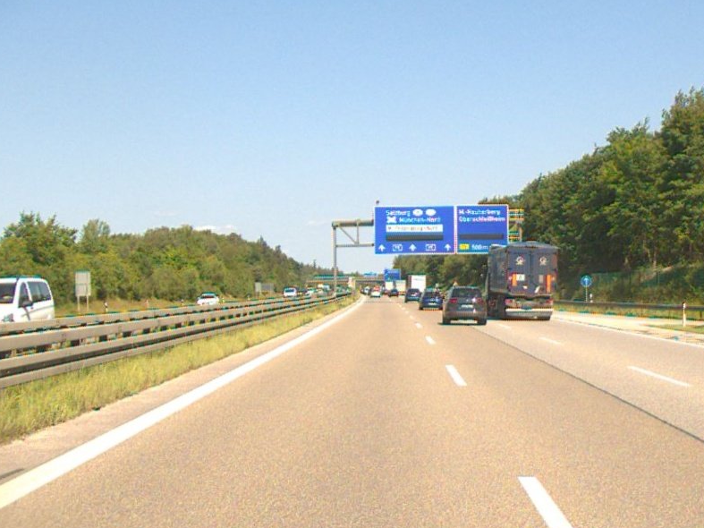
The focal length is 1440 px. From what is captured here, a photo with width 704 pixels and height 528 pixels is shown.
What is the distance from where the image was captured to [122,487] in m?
11.0

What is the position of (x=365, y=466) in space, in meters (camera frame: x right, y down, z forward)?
(0.11, 1.65, 12.35)

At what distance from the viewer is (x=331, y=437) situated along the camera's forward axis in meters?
14.8

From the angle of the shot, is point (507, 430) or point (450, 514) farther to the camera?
point (507, 430)

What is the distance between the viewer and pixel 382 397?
20.0m

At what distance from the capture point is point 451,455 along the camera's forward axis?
43.5 ft

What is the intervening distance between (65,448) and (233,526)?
476cm

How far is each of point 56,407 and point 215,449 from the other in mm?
3306

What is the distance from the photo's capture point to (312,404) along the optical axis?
62.3ft

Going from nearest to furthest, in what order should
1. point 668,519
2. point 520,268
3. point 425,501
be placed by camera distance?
1. point 668,519
2. point 425,501
3. point 520,268

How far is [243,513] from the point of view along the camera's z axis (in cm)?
986

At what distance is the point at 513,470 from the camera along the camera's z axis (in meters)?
12.1

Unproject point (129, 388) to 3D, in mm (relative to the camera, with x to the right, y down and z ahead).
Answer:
(-3089, 1665, 20386)

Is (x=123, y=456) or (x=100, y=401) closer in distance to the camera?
(x=123, y=456)

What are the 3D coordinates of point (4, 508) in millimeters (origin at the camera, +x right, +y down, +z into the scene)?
(-2363, 1597, 10070)

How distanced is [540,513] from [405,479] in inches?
77.0

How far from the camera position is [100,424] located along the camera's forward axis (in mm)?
16175

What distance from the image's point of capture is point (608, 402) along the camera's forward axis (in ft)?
63.0

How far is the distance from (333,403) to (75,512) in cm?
926

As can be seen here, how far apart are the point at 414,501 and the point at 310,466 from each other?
2206 millimetres

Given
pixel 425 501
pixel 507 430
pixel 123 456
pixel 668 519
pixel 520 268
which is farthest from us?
pixel 520 268

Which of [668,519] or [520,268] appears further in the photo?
[520,268]

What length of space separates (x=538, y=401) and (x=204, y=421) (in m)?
5.15
